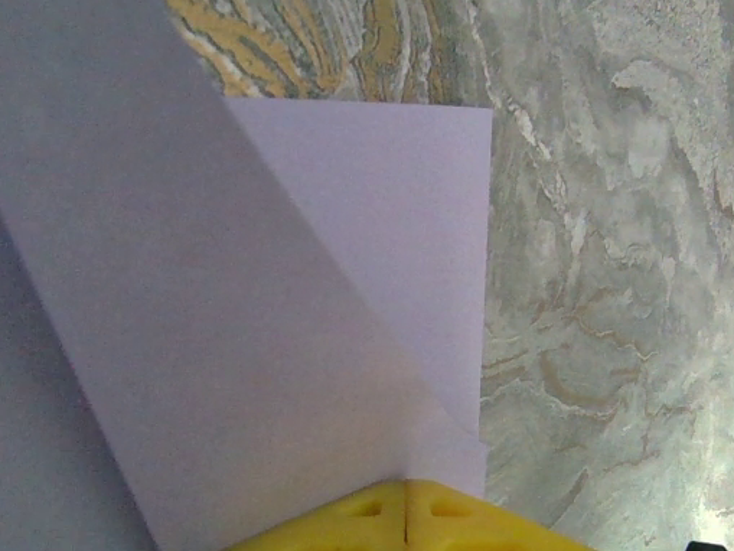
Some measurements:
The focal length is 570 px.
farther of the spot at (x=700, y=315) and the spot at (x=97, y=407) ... spot at (x=700, y=315)
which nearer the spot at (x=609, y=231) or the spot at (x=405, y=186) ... spot at (x=405, y=186)
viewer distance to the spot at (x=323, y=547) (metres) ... 0.070
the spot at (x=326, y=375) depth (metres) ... 0.074
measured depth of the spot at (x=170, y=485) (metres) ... 0.062
